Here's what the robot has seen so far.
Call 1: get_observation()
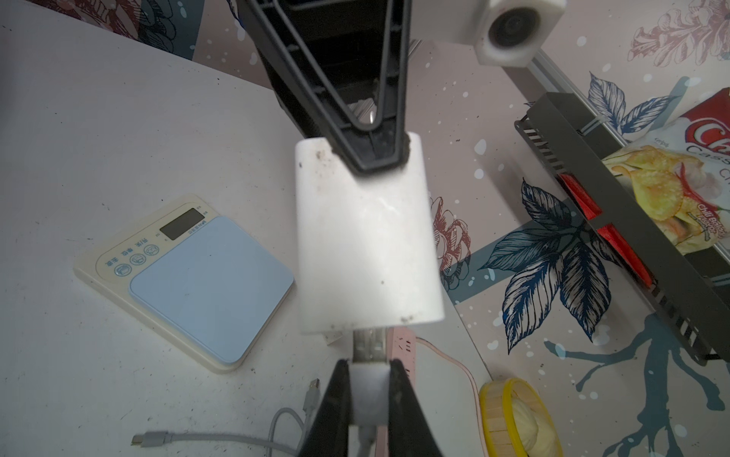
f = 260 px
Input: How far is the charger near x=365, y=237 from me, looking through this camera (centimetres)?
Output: 7.7cm.
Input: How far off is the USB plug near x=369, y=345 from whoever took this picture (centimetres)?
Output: 8.5cm.
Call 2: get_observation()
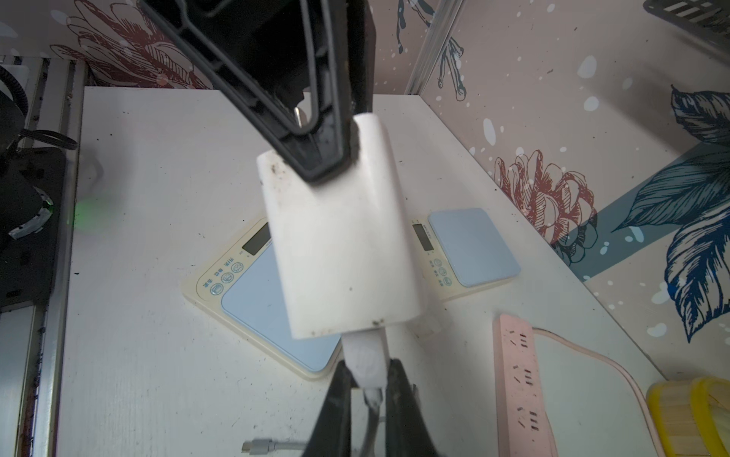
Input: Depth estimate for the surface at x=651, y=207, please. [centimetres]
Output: 43.5cm.
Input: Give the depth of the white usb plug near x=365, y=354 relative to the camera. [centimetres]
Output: 8.5cm.
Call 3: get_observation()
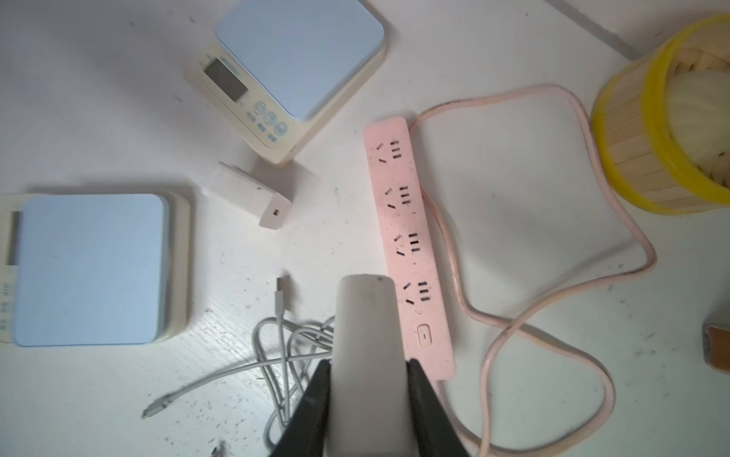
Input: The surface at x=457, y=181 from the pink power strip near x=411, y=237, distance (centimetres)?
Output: 8.5cm.
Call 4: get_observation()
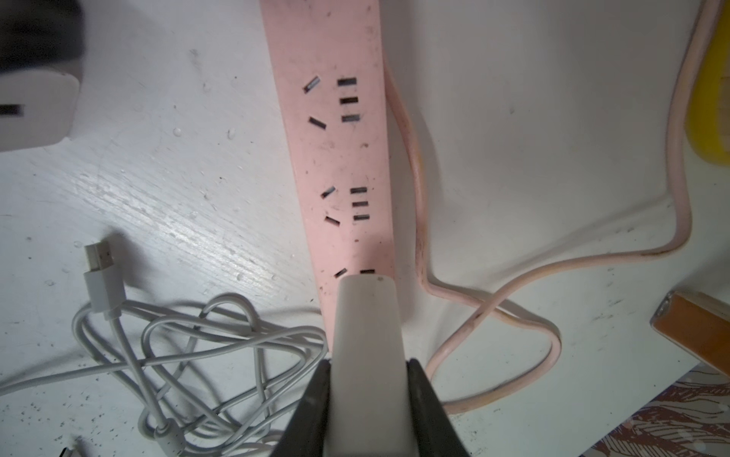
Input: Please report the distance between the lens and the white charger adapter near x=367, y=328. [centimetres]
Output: 8.9cm.
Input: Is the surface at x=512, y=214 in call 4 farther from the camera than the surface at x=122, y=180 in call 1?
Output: No.
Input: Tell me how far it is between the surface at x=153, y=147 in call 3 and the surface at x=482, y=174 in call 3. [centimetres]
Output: 34.5cm.
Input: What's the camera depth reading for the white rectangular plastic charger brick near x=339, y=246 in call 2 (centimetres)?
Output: 7.6cm.
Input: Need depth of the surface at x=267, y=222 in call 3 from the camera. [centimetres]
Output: 22.6cm.
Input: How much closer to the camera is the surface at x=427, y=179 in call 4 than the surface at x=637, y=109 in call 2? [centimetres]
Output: 27.0cm.
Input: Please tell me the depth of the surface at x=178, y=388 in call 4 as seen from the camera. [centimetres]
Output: 17.3cm.
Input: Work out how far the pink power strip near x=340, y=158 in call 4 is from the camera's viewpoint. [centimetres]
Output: 11.4cm.
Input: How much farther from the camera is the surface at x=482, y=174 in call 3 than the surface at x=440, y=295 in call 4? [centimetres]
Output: 8.7cm.
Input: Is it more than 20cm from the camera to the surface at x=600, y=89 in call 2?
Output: Yes.
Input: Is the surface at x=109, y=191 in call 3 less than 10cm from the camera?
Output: No.
